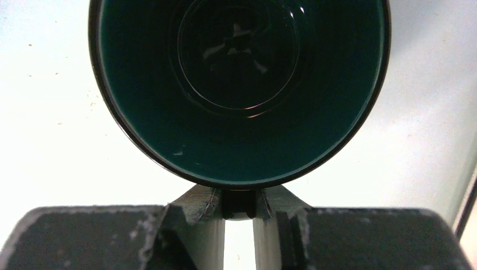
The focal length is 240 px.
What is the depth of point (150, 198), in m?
0.190
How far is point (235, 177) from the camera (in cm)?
9.9
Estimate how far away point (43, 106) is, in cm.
16.7
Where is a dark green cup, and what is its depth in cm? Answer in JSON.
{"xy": [239, 80], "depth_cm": 15.2}
